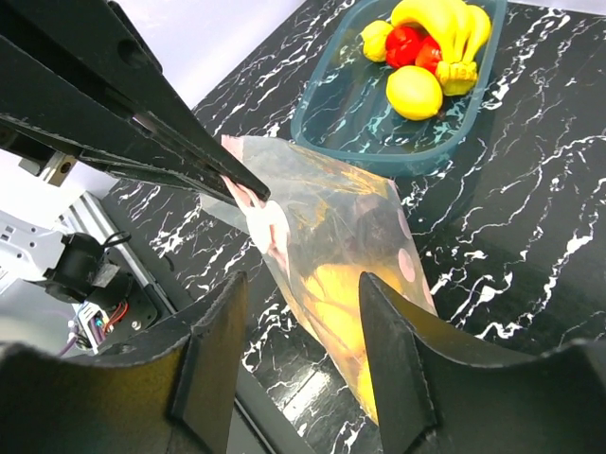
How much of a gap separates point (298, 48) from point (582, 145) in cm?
54.3

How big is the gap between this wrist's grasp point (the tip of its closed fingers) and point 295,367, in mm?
331

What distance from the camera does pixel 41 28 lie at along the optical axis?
10.2 centimetres

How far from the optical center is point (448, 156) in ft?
1.664

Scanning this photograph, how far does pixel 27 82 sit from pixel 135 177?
78 mm

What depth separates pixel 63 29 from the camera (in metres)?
0.106

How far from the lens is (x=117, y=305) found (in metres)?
0.578

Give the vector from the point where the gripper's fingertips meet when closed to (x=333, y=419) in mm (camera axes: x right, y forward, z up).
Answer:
(31, 254, -187)

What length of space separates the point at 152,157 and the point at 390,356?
0.108 m

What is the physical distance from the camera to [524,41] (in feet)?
1.830

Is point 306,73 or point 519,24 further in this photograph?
point 306,73

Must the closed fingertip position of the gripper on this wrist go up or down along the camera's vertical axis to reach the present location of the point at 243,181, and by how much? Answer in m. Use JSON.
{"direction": "up", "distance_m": 0.041}

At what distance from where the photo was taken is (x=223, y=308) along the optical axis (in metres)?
0.103

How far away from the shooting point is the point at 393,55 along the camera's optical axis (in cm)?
58.2

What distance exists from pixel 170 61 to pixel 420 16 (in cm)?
50.7

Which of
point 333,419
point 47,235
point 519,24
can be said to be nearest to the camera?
point 333,419

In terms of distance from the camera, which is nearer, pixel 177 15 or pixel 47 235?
pixel 47 235

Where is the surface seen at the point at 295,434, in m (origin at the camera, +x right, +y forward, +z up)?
(-0.012, 0.410, -0.227)

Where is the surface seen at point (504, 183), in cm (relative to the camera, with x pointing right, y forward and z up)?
(24.8, 46.2, 6.0)

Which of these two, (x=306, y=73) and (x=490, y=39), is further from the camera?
(x=306, y=73)

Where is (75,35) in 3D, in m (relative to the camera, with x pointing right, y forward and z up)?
(-0.069, 0.108, 0.058)

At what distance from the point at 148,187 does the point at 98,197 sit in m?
0.158

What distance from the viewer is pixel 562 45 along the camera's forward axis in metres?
0.528

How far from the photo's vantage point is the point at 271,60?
77.6cm

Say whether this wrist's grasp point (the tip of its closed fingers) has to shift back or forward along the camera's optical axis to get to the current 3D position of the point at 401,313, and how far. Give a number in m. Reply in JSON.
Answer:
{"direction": "back", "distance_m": 0.051}

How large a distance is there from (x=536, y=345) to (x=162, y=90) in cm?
40.4

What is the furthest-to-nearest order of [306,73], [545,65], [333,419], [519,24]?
[306,73], [519,24], [545,65], [333,419]
